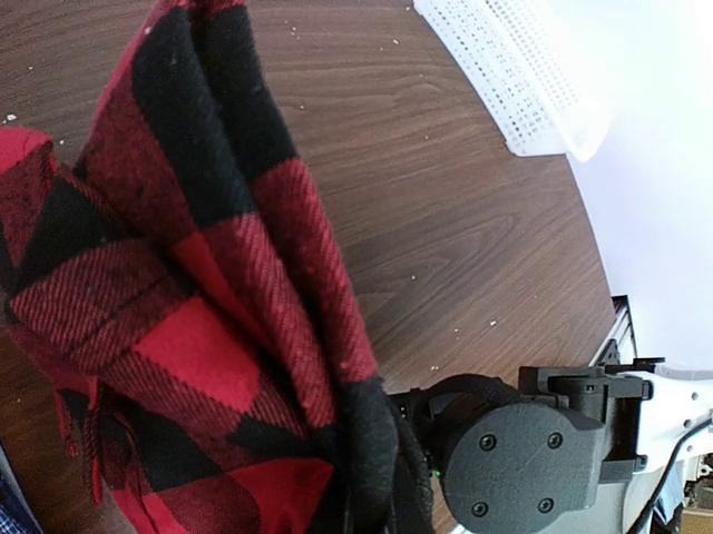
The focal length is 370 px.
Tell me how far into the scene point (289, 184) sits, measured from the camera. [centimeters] 6.7
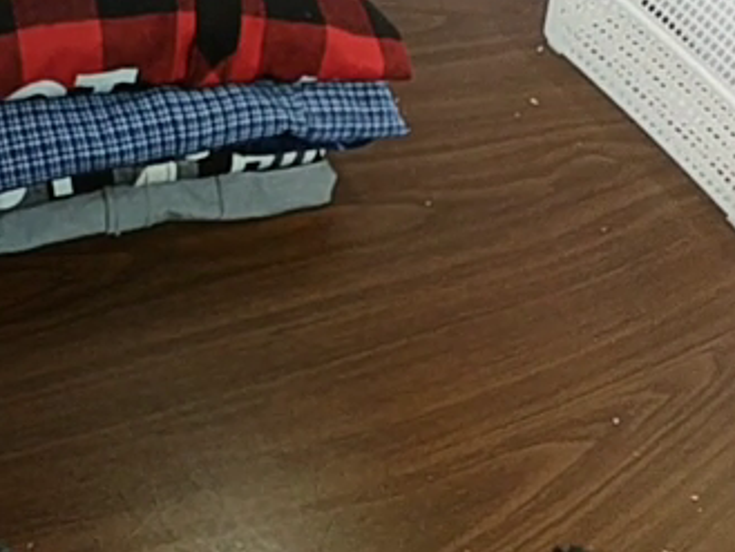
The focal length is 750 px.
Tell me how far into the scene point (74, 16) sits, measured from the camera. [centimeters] 30.1
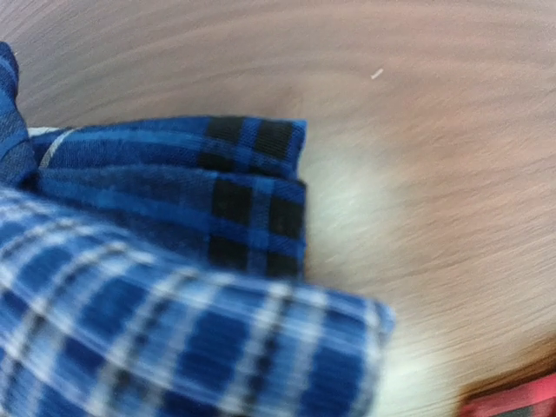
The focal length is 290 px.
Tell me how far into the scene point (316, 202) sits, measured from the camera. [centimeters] 11.6
